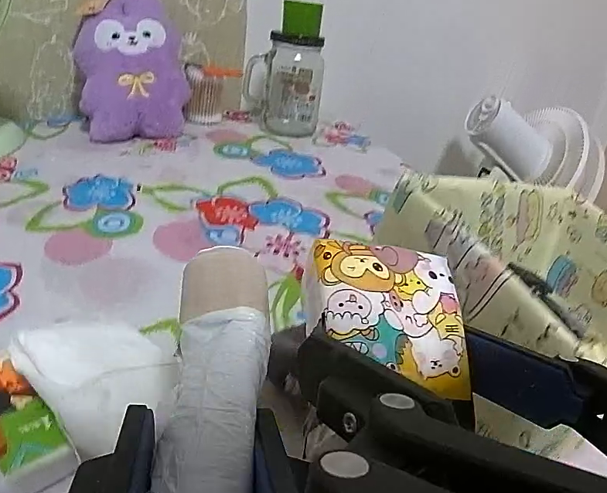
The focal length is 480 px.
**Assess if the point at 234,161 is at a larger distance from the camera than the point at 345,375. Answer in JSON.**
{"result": true}

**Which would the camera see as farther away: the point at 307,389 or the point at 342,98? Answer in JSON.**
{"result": "point at 342,98"}

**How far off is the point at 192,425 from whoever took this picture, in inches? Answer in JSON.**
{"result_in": 4.1}

